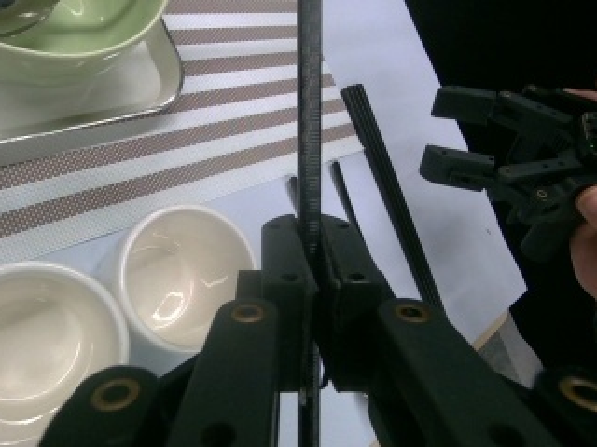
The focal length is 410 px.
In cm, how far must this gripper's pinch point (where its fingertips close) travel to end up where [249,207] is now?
16.0

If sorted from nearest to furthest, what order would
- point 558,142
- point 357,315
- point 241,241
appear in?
point 357,315, point 241,241, point 558,142

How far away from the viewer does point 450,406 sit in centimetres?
5.3

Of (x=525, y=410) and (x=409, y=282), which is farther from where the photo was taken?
(x=409, y=282)

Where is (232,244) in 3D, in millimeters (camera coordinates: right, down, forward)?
(-31, 10, 187)

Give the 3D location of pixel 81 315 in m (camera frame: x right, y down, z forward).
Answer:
(-0.098, 0.042, 0.175)

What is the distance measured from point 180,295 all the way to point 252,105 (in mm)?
146

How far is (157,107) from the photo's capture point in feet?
0.744

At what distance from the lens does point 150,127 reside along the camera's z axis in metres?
0.238

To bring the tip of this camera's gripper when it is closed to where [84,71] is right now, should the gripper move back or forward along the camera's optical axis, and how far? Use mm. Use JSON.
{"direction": "forward", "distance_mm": 61}

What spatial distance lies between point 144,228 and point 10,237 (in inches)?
3.19

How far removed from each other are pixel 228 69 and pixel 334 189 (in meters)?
0.119

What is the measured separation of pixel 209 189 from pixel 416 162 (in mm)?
220

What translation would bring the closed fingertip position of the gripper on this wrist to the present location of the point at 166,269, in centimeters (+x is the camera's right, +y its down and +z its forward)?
(-7.3, 1.8, 10.5)

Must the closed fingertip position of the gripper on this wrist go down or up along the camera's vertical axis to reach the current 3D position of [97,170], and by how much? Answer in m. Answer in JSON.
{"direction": "up", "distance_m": 0.037}

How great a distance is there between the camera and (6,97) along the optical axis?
0.191 m

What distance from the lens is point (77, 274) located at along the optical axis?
0.136 m

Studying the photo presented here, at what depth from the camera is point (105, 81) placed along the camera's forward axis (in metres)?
0.224

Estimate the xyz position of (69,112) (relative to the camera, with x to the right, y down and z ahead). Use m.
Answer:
(-0.123, -0.060, 0.208)

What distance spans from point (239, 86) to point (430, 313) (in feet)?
0.814

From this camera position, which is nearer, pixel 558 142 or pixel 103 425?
pixel 103 425

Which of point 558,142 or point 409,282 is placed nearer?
point 558,142

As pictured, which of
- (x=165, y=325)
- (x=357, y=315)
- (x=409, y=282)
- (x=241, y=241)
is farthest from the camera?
(x=409, y=282)

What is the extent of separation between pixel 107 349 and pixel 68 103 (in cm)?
13.7

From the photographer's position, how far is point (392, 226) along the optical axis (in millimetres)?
352

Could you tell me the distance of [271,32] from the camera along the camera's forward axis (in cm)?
31.5

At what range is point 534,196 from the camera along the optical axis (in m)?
0.234
